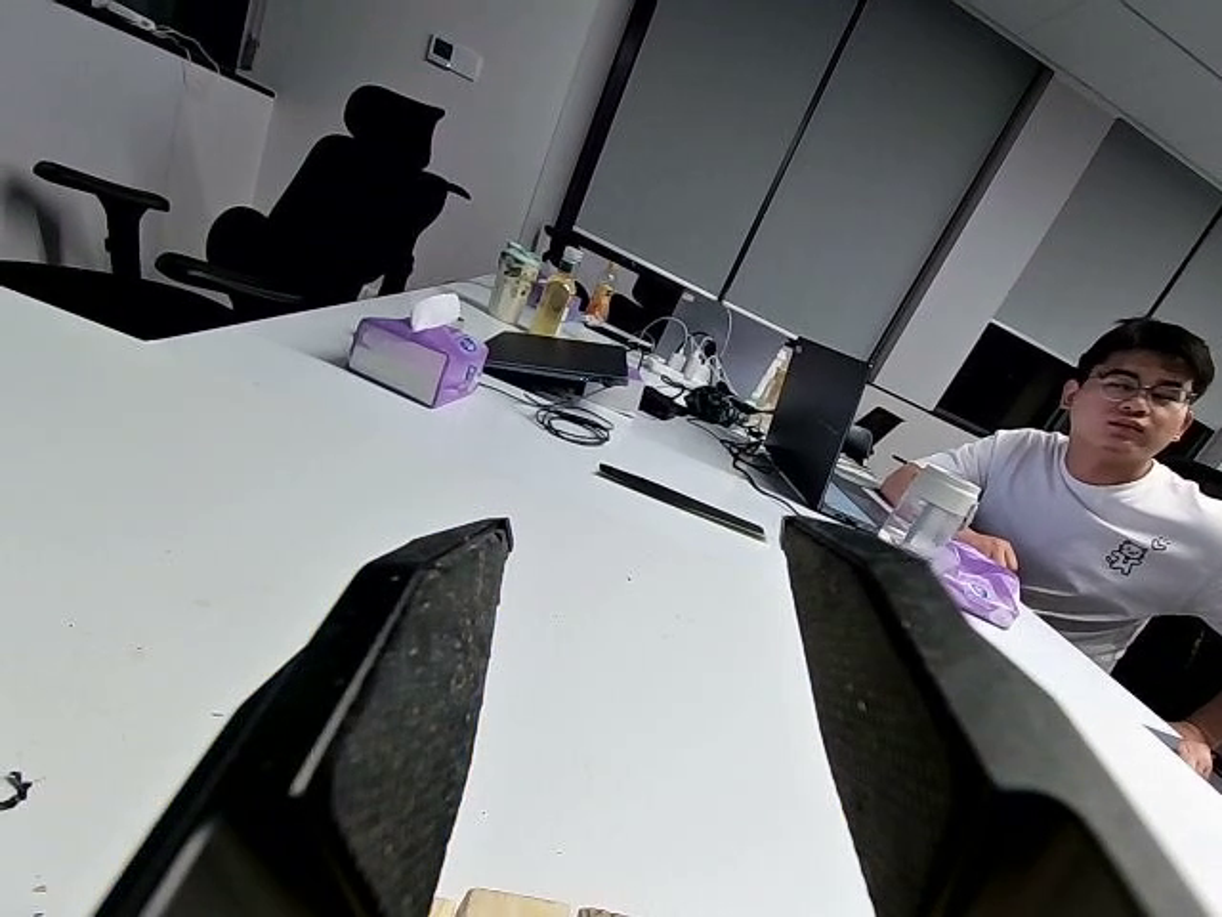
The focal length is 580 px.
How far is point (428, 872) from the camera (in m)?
0.07
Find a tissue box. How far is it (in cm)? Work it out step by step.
Pixel: (434, 363)
Endpoints: (403, 392), (426, 329)
Size in the image = sqrt((426 - 403)**2 + (392 - 329)**2) = 67 px
Physical size ~ 6.4 cm
Depth = focal length * physical size / size in the image = 580 * 6.4 / 67 = 55.4 cm
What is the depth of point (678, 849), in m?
0.25
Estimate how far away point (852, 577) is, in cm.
7.3
